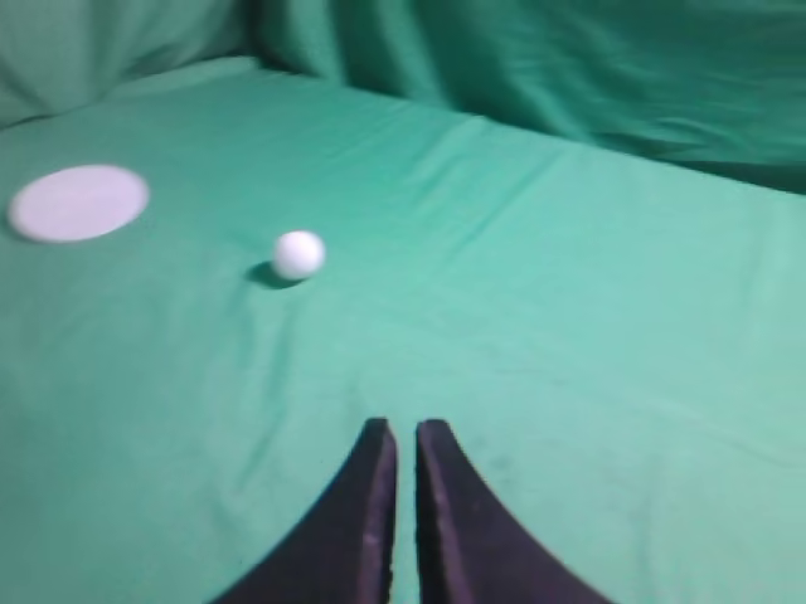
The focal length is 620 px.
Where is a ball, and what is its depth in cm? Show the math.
Location: (299, 256)
Endpoints: (273, 255), (325, 255)
Apparent size = 325 − 273 = 52 px
Actual size ≈ 4.3 cm
Depth = focal length × actual size ÷ apparent size = 620 × 4.3 ÷ 52 = 51.3 cm
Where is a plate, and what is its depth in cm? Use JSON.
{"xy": [79, 203], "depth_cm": 61.7}
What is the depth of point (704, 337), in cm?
45.9
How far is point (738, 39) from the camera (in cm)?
61.5
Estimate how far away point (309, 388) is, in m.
0.425
